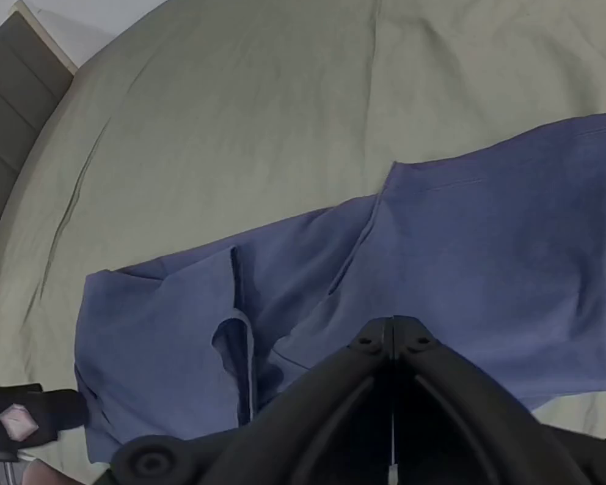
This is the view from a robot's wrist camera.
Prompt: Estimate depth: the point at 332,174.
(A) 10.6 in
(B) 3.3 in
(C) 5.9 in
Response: (A)

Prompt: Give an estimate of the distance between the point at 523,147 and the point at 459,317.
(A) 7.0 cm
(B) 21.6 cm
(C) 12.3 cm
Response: (C)

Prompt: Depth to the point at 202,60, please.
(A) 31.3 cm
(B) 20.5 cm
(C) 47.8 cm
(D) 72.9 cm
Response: (C)

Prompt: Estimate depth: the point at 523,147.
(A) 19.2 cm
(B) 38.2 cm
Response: (A)

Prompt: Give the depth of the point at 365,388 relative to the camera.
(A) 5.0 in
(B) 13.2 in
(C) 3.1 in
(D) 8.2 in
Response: (C)

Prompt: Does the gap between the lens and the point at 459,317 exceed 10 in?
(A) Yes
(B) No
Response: (B)

